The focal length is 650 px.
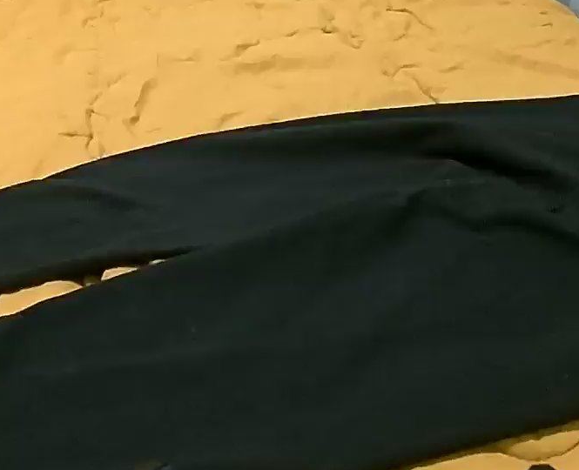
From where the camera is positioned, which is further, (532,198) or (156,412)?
(532,198)

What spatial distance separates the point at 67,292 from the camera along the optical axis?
0.47 metres

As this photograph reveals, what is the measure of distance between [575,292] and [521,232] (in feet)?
0.21

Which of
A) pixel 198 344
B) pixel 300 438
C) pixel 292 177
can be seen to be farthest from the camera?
pixel 292 177

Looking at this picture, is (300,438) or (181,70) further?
(181,70)

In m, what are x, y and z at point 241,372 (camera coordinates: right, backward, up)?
(-0.026, -0.344, -0.073)

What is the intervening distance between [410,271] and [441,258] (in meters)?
0.02

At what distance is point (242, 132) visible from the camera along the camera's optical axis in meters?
0.62

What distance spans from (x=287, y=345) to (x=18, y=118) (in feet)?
1.89

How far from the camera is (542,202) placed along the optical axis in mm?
435

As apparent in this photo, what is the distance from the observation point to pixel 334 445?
11.52 inches

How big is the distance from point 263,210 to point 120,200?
134 mm

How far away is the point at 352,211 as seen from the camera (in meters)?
0.44

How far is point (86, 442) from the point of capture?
0.32 metres

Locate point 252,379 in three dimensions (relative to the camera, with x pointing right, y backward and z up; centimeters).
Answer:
(-2.0, -34.0, -7.6)

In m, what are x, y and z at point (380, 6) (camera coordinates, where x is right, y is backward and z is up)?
(0.133, -0.964, 0.355)

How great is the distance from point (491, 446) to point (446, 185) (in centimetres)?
21.6

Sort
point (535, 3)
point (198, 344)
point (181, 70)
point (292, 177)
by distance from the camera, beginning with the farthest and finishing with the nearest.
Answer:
point (535, 3) > point (181, 70) > point (292, 177) > point (198, 344)

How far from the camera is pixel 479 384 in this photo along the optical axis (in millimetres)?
310

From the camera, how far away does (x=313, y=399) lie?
1.048ft

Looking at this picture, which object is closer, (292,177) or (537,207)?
(537,207)

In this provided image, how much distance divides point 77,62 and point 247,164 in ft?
1.58

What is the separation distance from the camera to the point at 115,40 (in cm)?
97.5
